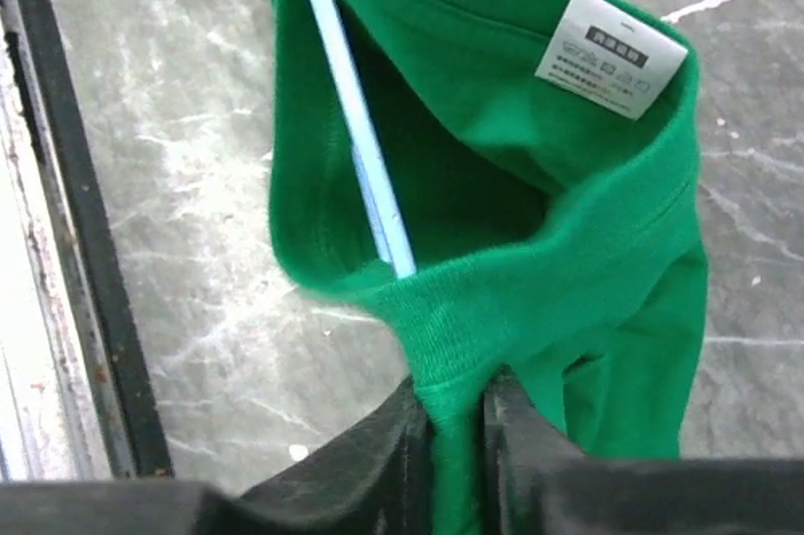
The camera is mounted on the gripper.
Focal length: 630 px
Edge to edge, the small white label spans 3.0 centimeters.
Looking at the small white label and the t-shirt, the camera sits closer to the t-shirt.
